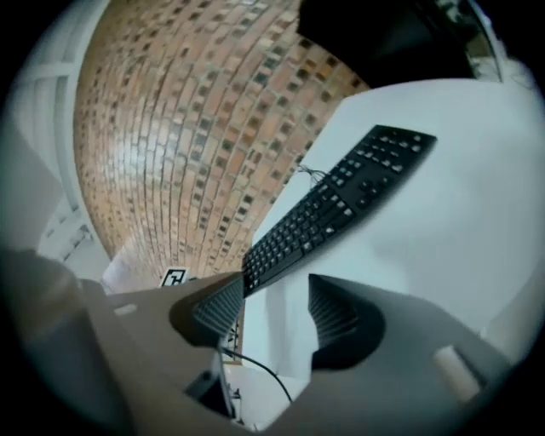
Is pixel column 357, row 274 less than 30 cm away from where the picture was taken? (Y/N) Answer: Y.
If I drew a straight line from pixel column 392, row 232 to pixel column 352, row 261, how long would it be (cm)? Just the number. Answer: 7.6
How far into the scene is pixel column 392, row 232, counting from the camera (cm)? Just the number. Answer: 13.9
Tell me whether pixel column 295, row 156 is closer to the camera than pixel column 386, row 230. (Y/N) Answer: N.
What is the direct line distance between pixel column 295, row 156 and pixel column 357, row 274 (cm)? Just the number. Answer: 48.3
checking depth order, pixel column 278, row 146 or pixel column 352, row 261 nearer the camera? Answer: pixel column 352, row 261
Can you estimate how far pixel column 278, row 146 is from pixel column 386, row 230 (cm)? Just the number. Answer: 47.2
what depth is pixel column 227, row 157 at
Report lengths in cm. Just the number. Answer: 50.2
